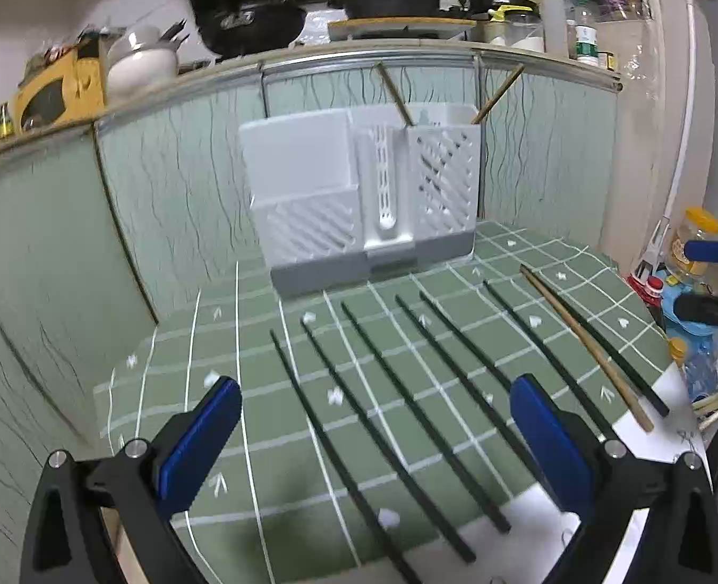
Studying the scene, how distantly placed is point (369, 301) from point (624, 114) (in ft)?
2.843

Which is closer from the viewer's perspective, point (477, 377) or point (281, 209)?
point (477, 377)

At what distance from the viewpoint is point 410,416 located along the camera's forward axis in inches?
8.35

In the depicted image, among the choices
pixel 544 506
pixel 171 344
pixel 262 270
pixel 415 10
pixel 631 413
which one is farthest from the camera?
pixel 415 10

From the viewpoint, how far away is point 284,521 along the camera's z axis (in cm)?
15.4

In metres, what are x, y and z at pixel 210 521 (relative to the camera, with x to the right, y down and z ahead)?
(-0.093, 0.141, 0.149)

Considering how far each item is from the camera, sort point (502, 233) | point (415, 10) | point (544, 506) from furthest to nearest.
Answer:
point (415, 10)
point (502, 233)
point (544, 506)

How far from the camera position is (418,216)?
13.07 inches

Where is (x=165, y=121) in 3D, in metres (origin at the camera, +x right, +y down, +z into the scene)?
(-0.426, -0.369, 0.551)

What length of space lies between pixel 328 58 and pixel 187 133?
335 millimetres

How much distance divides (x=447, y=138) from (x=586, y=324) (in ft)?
0.752

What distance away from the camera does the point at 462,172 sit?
31.4 centimetres

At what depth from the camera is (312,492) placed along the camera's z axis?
17.0cm

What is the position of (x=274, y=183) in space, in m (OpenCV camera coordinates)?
(-0.083, -0.105, 0.298)

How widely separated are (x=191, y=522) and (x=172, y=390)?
12.3cm

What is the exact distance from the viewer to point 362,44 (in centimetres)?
51.5

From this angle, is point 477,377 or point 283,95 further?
point 283,95

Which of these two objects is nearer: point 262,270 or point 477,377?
point 477,377

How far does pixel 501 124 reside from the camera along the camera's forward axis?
1.966 feet

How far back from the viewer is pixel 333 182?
0.997ft

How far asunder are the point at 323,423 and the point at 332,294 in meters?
0.157

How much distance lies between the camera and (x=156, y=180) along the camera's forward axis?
619 millimetres

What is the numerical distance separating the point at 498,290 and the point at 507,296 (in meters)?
0.014
